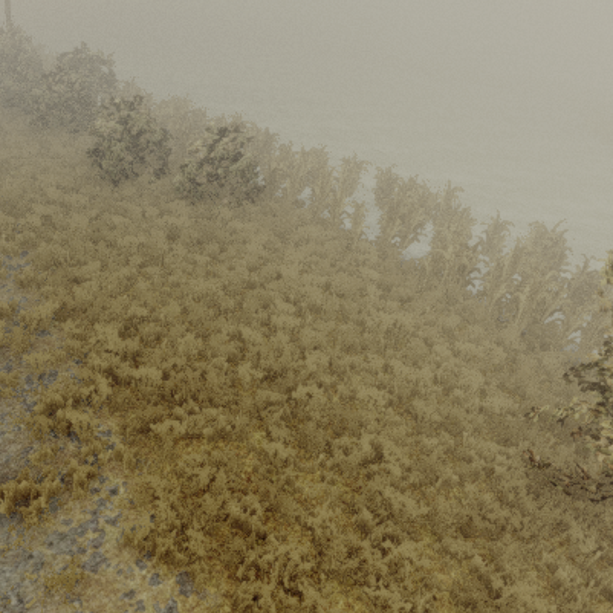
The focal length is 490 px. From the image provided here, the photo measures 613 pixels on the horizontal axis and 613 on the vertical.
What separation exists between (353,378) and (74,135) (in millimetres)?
17430

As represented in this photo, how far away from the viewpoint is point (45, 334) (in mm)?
9423

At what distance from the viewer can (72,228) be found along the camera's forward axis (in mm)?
12848

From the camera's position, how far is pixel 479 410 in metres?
10.2

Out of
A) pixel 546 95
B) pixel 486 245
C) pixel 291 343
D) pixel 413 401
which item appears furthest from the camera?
pixel 546 95

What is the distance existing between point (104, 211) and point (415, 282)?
9.64 meters

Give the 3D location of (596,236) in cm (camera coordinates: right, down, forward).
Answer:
(1186, -300, 2149)

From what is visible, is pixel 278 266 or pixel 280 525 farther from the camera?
pixel 278 266

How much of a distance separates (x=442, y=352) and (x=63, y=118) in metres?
19.1

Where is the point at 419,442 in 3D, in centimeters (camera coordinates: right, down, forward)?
(196, 239, 919)

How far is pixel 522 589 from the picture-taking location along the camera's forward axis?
6633 millimetres

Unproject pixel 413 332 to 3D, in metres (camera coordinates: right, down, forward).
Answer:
(2.43, 0.56, 11.81)

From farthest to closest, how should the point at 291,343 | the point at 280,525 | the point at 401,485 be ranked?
the point at 291,343, the point at 401,485, the point at 280,525

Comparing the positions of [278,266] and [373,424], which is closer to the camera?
[373,424]

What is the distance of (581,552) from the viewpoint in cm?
800

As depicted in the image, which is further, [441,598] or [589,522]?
[589,522]

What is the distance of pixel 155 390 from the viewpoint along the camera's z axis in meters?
8.65

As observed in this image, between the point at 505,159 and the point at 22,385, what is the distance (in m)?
30.9

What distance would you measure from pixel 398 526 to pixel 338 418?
2.00m

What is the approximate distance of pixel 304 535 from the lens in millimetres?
7245

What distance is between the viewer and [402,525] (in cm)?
743
